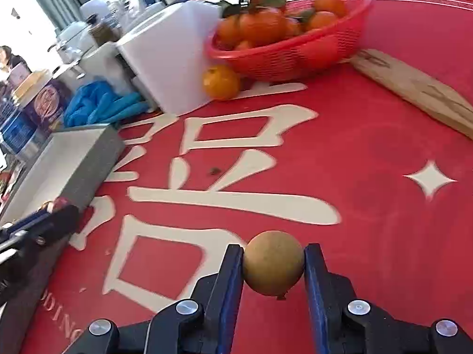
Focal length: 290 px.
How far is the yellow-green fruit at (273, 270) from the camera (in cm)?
11.6
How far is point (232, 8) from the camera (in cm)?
24.7
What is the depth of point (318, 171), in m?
0.176
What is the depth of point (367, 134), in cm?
18.0
